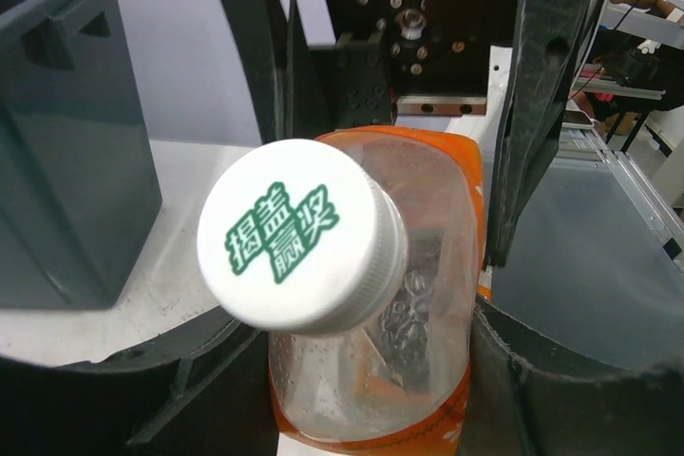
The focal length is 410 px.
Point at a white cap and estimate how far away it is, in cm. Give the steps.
Position in the image: (302, 235)
Edges: (231, 313), (368, 176)
Size in pixels = √((368 - 231)² + (313 - 176)²) = 194 px
Physical size ≈ 3.3 cm
Distance from the camera = focal length · physical size / size in pixels = 410 · 3.3 / 194 = 7.0 cm
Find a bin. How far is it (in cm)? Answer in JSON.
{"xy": [69, 180], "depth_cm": 38.7}
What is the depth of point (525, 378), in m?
0.061
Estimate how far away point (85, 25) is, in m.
0.360
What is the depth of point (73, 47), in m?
0.370
